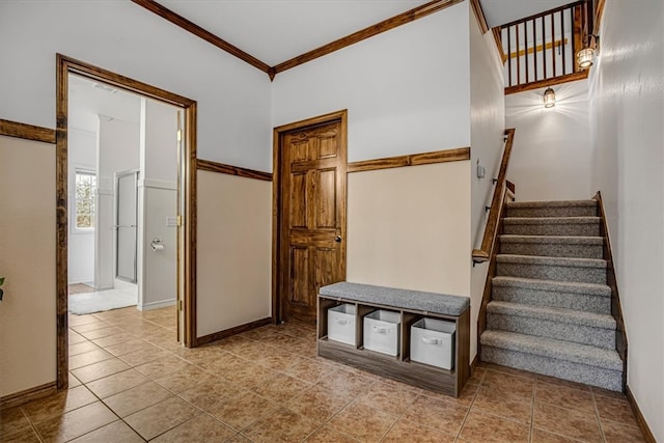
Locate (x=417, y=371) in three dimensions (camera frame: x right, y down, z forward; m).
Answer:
(0.59, 1.04, 2.25)

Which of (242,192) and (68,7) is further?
(242,192)

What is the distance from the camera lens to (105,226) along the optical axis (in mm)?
5488

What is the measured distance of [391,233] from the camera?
285cm

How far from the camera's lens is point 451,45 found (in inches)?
101

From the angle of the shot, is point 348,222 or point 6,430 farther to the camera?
point 348,222

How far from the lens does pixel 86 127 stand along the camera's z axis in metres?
5.91

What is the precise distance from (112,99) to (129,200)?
1567 millimetres

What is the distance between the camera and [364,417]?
6.22ft

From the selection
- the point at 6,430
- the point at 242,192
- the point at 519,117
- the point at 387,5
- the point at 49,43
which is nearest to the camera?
the point at 6,430

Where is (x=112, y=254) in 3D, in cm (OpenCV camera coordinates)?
(-372, 56, 550)

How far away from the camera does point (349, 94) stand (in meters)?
3.17

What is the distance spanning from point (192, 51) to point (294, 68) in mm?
1068

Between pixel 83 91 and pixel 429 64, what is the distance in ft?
14.6

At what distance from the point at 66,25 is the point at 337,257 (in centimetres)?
276

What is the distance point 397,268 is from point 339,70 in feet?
6.67

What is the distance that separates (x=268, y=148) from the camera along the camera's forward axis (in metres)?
3.74

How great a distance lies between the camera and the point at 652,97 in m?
1.71

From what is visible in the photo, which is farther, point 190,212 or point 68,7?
point 190,212

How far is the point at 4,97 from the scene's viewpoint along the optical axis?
195 centimetres

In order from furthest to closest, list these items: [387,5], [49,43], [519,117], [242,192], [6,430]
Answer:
[519,117] > [242,192] > [387,5] > [49,43] > [6,430]

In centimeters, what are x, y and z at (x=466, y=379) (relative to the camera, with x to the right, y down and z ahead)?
(95, 112, 230)

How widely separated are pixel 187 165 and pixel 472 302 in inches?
107
